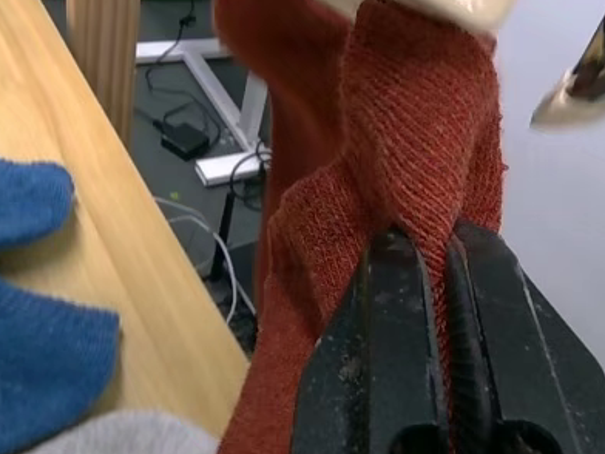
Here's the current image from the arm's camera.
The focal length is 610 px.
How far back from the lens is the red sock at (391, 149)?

9.2 centimeters

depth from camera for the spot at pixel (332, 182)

10.4 centimeters

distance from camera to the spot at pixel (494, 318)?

6.9 centimeters

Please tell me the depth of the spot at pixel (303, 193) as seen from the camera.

10.9 centimeters

